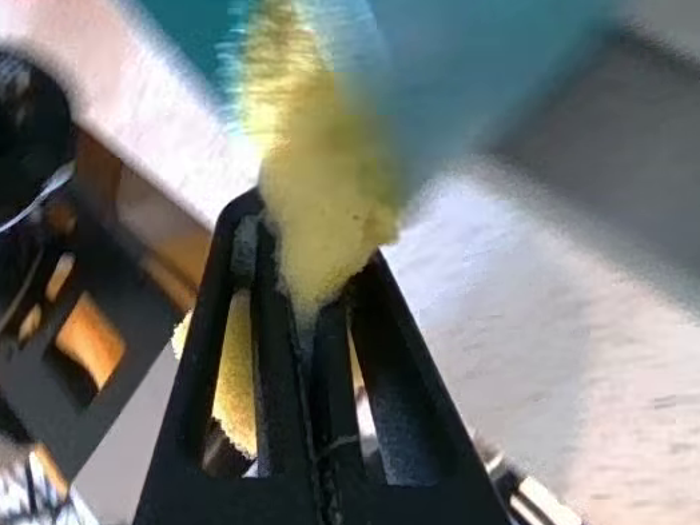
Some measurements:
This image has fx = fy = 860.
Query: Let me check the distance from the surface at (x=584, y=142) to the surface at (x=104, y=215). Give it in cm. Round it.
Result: 29
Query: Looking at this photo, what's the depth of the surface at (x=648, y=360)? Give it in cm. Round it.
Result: 30
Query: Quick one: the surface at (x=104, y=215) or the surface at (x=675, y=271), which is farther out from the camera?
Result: surface at (x=104, y=215)
